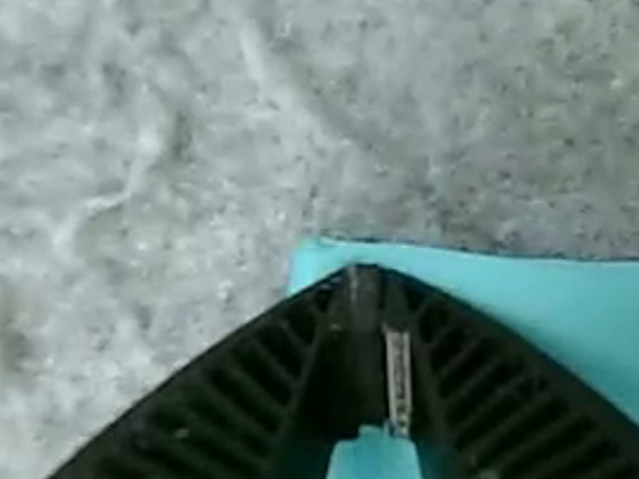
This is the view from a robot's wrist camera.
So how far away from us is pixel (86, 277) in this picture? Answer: 0.130 metres
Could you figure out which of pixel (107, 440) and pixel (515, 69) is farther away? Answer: pixel (515, 69)
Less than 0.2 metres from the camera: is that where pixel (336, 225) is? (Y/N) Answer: Y
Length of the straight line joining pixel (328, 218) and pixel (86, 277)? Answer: 0.029 metres
